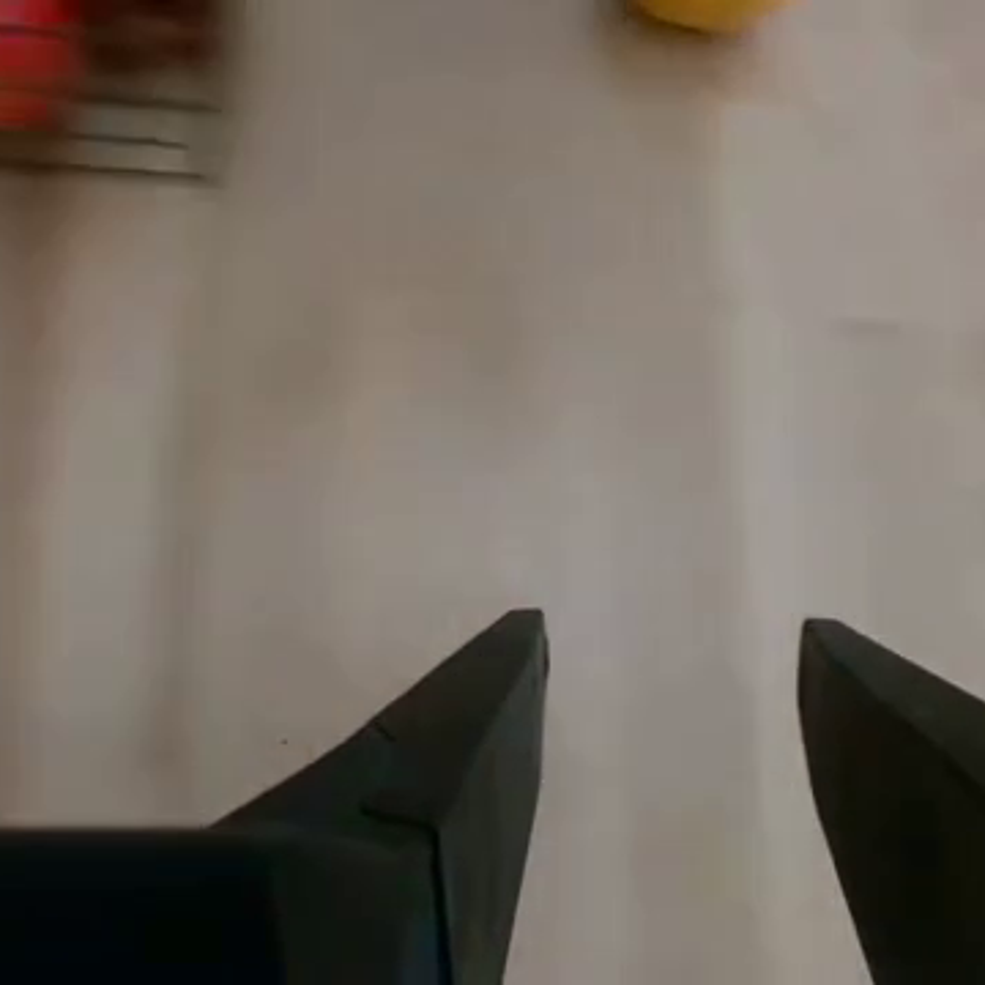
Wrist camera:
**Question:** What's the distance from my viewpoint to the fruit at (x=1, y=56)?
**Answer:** About 309 millimeters

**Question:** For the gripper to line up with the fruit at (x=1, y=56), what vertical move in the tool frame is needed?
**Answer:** 93 millimeters up

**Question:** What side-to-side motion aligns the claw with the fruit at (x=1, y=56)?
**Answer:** 223 millimeters left

